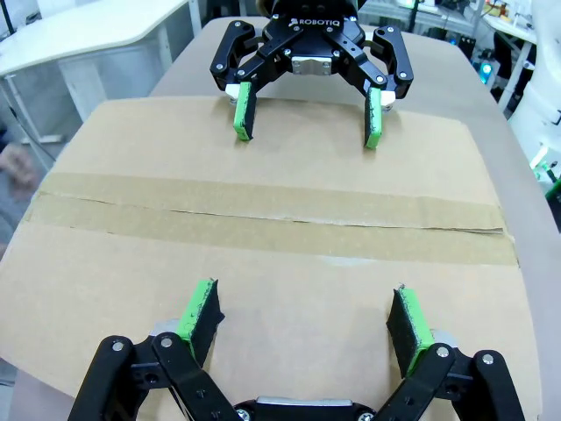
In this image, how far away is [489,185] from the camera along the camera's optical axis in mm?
194

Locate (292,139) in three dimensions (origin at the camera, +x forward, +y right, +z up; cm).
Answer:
(22.3, 0.8, 5.4)

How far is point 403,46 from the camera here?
221mm

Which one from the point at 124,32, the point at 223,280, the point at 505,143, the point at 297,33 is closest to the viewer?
the point at 223,280

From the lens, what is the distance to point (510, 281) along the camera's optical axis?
0.143 m

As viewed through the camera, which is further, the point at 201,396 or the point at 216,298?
the point at 216,298

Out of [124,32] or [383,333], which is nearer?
[383,333]

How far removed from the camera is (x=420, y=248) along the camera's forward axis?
165mm

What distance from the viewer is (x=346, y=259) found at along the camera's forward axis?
15.7 cm

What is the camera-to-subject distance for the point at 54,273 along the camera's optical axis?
0.147 metres

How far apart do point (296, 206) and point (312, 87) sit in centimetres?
31.5

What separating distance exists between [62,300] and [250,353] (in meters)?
0.105

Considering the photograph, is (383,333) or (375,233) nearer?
(383,333)

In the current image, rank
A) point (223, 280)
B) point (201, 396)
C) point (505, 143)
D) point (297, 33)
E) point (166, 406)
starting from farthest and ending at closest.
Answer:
point (505, 143), point (297, 33), point (223, 280), point (166, 406), point (201, 396)

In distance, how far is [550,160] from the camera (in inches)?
18.37

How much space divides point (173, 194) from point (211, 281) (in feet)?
0.252

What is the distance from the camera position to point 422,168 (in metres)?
0.204

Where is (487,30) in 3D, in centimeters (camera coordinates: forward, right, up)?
(139.5, 125.9, 112.3)

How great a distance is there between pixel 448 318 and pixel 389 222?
0.066 meters

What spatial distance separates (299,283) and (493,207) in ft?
0.475

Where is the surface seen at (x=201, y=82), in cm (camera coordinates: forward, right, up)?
(47.0, -12.8, 21.4)

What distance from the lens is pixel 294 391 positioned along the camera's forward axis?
0.117 meters

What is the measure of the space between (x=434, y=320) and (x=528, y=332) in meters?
0.059
